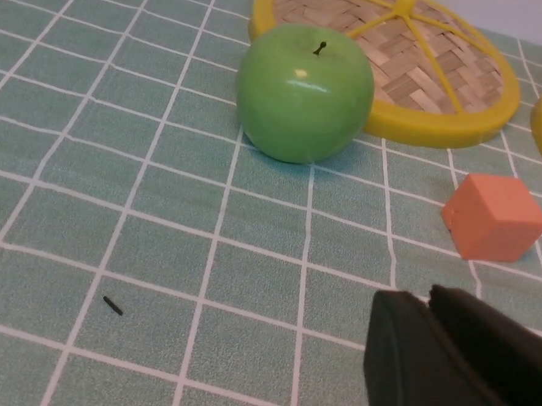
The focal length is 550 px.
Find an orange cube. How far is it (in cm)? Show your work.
Position in the image: (496, 223)
Opposite edges: (459, 252), (524, 184)
Apparent size = √((524 - 459)² + (252 - 184)²) = 94 px
Real size ≈ 5.4 cm
Distance = focal length · real size / apparent size = 550 · 5.4 / 94 = 31.6 cm
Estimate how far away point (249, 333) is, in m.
0.250
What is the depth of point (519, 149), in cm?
40.5
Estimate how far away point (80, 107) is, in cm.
33.0
